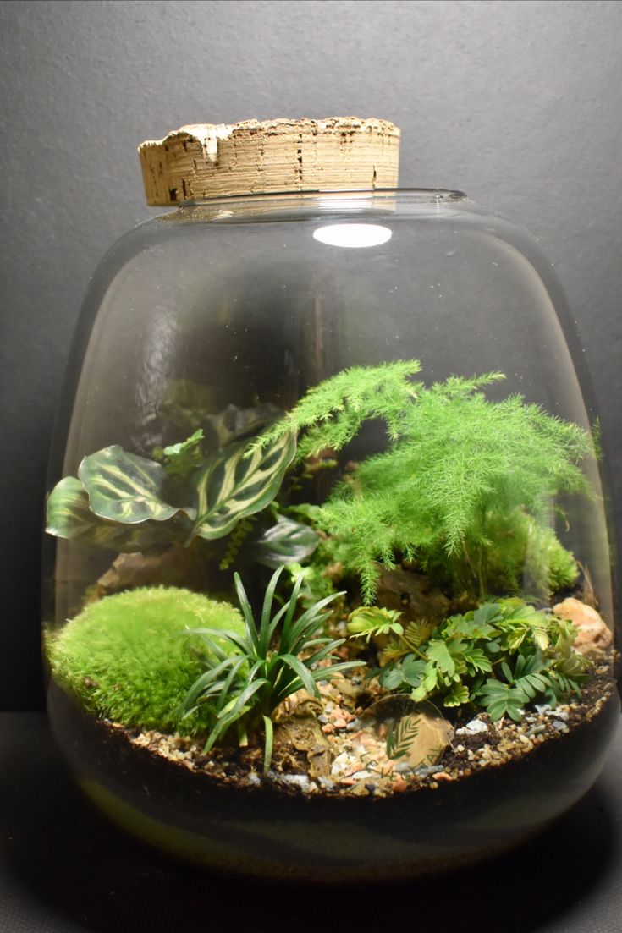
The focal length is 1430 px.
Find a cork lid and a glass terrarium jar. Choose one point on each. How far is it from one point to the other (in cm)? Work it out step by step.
Cork lid: pixel (269, 157), depth ≈ 54.3 cm
Glass terrarium jar: pixel (324, 522), depth ≈ 55.6 cm
Gap in the image plane ≈ 14.0 cm
Depth gap = 55.6 - 54.3 = 1.3 cm
Total distance = sqrt(gap in the image plane^2 + depth gap^2) = sqrt(14.0^2 + 1.3^2) = 14.1 cm
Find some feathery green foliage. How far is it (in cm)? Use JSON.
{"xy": [445, 479], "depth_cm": 54.0}
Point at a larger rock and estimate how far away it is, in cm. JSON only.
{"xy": [586, 626], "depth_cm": 55.6}
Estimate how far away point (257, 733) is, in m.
0.508
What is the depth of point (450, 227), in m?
0.552
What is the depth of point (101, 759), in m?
0.537
